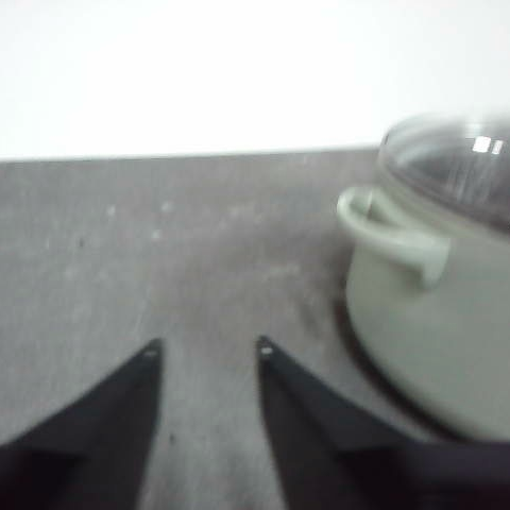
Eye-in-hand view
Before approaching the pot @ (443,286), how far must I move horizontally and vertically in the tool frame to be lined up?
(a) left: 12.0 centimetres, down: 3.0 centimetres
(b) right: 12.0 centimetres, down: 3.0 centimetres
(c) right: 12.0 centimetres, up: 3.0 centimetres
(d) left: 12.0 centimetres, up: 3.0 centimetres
(b) right: 12.0 centimetres, down: 3.0 centimetres
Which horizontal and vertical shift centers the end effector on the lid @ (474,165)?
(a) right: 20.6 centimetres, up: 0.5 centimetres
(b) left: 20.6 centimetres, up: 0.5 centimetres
(a) right: 20.6 centimetres, up: 0.5 centimetres
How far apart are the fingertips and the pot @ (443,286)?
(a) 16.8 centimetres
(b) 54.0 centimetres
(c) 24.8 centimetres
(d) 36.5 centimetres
(a) 16.8 centimetres
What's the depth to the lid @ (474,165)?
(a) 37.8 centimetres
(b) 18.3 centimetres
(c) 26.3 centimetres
(a) 37.8 centimetres
